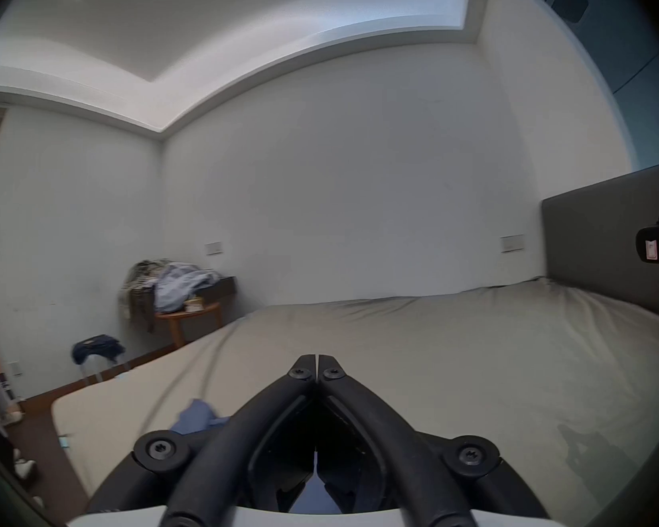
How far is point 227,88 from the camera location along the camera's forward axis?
143.9 centimetres

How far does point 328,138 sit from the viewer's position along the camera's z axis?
54.93 inches

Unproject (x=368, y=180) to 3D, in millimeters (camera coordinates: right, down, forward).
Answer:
(248, -521, 1354)

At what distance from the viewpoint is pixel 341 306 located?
136.7cm

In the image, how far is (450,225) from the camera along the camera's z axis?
1.243 m

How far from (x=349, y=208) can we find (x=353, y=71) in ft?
3.573

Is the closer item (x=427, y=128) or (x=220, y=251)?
(x=427, y=128)

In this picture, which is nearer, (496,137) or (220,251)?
(496,137)

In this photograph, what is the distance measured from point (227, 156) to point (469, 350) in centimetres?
201.4

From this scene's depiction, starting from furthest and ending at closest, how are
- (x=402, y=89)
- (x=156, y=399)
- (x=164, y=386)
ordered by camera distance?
(x=402, y=89), (x=164, y=386), (x=156, y=399)

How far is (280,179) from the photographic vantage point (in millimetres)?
1517

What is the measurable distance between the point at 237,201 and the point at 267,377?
4.648 feet

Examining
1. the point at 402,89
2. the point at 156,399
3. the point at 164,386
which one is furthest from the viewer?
the point at 402,89

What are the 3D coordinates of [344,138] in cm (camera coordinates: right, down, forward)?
(10.9, -83.6, 136.6)

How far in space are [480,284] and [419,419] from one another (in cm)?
114.7

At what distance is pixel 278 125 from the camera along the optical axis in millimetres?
1482

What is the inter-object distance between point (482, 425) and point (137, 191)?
9.123ft

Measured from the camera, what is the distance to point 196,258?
5.954ft

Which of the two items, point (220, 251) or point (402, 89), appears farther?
point (220, 251)

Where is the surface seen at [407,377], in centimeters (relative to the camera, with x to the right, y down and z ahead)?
(21.0, 30.3, 53.6)

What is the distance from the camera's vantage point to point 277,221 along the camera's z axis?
1553 millimetres

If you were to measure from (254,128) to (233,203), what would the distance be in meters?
0.638

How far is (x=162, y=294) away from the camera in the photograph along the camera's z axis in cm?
108.7
